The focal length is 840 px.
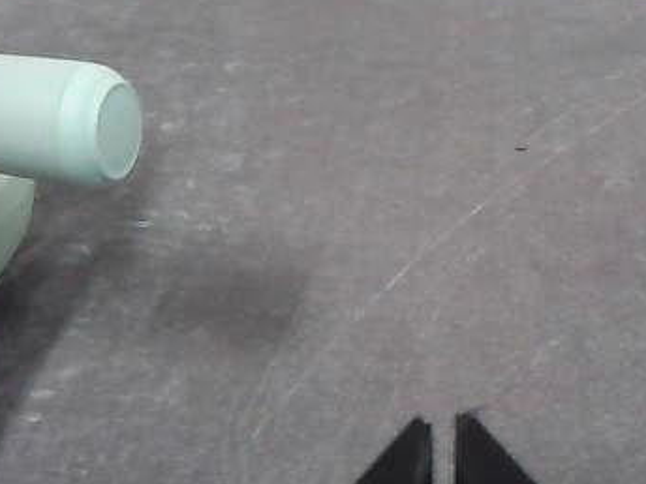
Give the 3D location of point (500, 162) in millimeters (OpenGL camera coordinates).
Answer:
(92, 42, -432)

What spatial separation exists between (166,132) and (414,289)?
0.18m

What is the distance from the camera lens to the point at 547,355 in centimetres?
30.9

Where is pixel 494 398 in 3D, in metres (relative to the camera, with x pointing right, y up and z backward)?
(0.060, -0.055, -0.291)

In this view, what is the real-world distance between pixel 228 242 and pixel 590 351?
160mm

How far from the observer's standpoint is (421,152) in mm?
440

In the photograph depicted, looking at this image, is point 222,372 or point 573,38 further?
point 573,38

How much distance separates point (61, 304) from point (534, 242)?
0.20 metres

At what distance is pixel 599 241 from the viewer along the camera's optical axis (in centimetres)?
37.0

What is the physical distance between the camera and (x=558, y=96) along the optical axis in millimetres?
499

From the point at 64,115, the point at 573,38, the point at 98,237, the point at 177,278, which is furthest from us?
the point at 573,38

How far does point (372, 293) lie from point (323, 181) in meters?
0.09

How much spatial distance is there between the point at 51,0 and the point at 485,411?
18.44 inches

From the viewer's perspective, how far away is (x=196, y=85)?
19.96 inches

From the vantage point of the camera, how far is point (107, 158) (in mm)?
222

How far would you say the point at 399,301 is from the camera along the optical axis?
0.34m

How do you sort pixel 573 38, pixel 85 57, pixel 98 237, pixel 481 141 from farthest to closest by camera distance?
1. pixel 573 38
2. pixel 85 57
3. pixel 481 141
4. pixel 98 237

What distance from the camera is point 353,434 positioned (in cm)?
28.0

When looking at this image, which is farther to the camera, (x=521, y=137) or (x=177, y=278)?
(x=521, y=137)

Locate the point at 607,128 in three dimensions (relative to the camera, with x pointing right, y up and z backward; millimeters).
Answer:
(160, 65, -464)

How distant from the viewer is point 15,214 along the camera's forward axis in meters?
0.32

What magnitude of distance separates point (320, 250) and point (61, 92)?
0.17 meters

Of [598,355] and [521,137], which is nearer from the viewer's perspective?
[598,355]
